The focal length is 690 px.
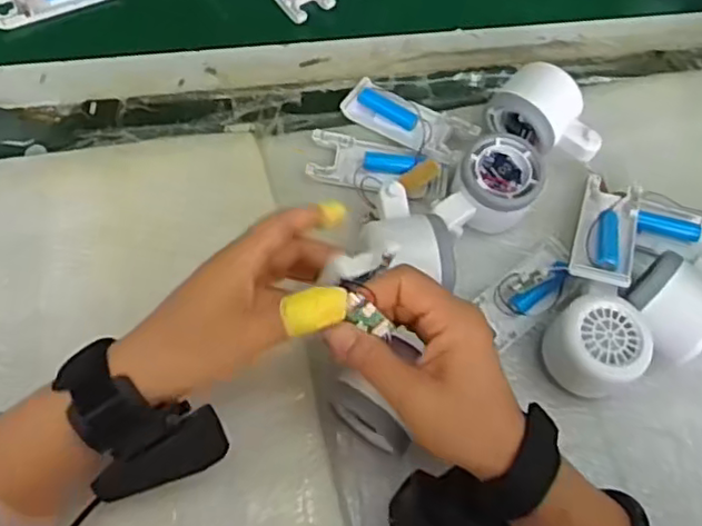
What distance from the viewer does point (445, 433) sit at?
361 mm

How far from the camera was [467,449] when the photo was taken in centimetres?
36.1

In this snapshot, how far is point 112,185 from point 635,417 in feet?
1.293

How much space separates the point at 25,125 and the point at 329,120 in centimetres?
23.3

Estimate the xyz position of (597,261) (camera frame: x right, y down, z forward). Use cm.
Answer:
(16.5, -0.2, 46.8)

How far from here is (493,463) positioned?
1.190 feet

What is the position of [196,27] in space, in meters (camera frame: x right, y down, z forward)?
(-0.133, -0.203, 0.576)

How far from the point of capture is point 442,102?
56.2cm

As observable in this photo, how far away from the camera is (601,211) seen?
1.624ft

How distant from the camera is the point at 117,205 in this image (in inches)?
19.21

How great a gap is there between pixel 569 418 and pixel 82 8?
500 millimetres

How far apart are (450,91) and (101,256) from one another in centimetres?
30.1

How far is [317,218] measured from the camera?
0.409 metres

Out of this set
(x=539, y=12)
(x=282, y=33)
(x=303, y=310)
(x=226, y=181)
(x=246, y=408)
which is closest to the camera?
(x=303, y=310)

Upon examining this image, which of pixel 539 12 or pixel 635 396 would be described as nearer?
pixel 635 396

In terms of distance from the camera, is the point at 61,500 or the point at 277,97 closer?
the point at 61,500

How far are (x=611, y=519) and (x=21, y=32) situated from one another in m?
0.552

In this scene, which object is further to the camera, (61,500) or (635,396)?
(635,396)

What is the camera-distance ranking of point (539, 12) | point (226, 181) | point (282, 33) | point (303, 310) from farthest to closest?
point (539, 12)
point (282, 33)
point (226, 181)
point (303, 310)

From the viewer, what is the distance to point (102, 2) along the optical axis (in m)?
0.571

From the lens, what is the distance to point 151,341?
35.1cm

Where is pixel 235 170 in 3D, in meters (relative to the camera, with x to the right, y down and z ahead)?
(-0.085, -0.069, 0.503)

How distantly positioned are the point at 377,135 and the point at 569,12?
0.878ft
